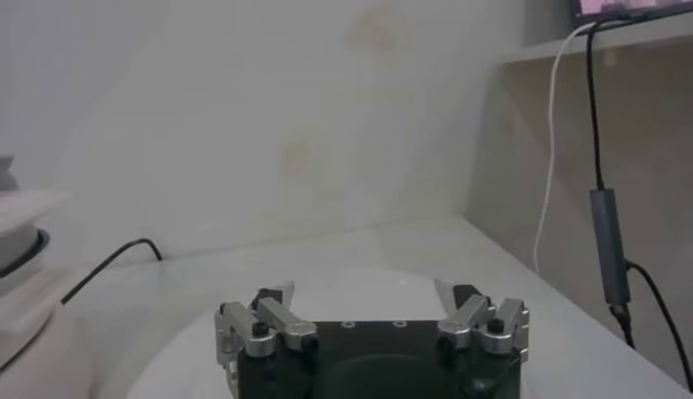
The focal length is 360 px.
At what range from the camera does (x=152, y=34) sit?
0.483 metres

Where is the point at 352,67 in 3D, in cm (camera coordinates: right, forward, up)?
(0.3, 53.6, 20.3)

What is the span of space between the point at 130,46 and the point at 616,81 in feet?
2.411

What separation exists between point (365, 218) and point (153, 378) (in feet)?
1.268

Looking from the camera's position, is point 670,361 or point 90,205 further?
point 670,361

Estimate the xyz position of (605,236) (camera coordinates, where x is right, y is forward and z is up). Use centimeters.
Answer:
(26.2, 36.5, -3.4)

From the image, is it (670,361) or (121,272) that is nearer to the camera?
(121,272)

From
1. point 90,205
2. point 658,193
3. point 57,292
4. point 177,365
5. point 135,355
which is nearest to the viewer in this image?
point 57,292

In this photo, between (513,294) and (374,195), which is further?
(374,195)

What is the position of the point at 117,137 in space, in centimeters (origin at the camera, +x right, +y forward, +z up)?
(-33.8, 51.6, 9.6)

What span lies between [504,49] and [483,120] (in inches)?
4.44

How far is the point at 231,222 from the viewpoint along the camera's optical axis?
578mm

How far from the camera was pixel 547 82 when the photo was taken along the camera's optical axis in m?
0.585

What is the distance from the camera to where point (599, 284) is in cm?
68.1

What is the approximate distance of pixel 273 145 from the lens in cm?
55.2

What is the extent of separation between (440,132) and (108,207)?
53.2 cm

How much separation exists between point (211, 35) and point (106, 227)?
331mm

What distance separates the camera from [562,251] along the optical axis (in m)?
0.670

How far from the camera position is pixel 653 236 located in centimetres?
66.1

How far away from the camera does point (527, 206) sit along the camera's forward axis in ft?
2.137

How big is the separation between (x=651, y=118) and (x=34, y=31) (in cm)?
93.0

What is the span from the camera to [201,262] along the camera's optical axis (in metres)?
0.551

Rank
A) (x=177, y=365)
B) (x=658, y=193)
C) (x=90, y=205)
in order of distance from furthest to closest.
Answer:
(x=658, y=193) > (x=90, y=205) > (x=177, y=365)
